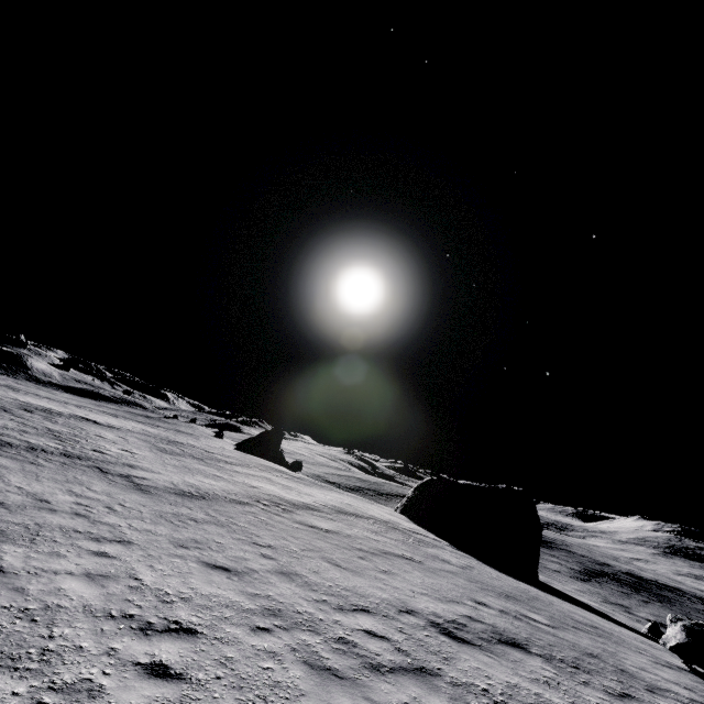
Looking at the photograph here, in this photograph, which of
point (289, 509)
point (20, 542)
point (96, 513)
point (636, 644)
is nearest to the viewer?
point (20, 542)

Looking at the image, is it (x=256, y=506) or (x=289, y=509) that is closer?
(x=256, y=506)

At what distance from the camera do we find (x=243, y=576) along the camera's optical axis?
8.15 metres

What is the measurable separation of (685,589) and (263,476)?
299 feet

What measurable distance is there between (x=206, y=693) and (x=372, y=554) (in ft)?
33.2

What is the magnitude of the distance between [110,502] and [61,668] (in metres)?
8.75

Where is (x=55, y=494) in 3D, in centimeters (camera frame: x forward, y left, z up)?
(1071, 902, -433)

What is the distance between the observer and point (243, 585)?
7668mm

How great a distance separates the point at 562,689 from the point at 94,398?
90225mm

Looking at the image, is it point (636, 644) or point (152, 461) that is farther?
point (152, 461)

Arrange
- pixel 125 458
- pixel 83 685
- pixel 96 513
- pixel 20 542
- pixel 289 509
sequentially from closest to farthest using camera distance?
pixel 83 685, pixel 20 542, pixel 96 513, pixel 289 509, pixel 125 458

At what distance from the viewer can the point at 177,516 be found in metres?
11.7

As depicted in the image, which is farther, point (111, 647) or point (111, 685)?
point (111, 647)

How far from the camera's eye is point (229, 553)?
9.45 meters

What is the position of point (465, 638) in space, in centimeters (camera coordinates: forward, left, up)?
(807, -261, -657)

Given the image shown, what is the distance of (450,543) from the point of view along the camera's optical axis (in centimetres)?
2322

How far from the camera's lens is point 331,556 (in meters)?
11.8

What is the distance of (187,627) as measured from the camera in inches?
218

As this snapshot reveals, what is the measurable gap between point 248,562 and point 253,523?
14.7 ft

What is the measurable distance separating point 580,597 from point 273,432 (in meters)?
53.8

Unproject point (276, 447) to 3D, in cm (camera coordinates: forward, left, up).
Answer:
(6981, 1494, -1887)

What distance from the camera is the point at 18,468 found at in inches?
496

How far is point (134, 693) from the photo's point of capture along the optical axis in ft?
13.0
